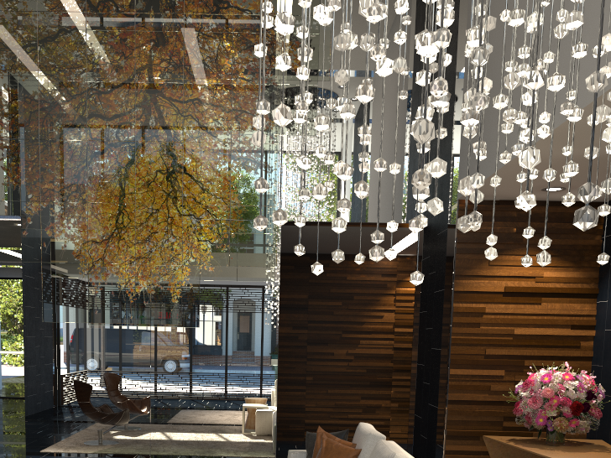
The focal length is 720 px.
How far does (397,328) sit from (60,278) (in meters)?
5.51

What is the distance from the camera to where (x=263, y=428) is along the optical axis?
7759mm

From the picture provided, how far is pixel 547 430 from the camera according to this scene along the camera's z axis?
579 centimetres

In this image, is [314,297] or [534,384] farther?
[314,297]

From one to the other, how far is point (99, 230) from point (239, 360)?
2.03m

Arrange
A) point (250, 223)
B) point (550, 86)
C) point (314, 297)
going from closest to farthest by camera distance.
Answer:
point (550, 86) < point (250, 223) < point (314, 297)

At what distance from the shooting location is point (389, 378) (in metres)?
10.8

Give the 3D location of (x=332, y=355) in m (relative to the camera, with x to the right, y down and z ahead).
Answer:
(0.42, 1.84, 10.81)

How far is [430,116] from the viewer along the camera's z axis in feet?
6.78

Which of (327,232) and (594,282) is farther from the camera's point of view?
(327,232)

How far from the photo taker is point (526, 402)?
5.78m

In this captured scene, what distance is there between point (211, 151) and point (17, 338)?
11.5 meters

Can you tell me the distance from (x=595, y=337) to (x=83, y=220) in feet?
15.9

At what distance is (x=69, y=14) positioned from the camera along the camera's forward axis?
7.33 m

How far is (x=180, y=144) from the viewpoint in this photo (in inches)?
284

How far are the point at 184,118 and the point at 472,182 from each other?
224 inches

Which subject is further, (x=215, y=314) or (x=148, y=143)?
(x=215, y=314)

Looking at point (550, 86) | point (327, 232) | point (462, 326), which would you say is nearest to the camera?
point (550, 86)

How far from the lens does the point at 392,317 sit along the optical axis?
35.9ft

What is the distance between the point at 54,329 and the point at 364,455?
415cm

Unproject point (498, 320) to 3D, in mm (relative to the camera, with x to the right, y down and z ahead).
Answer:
(1732, 817, 6656)

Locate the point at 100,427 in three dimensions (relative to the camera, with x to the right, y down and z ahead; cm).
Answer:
(-227, 212, 767)

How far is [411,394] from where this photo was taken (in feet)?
26.6
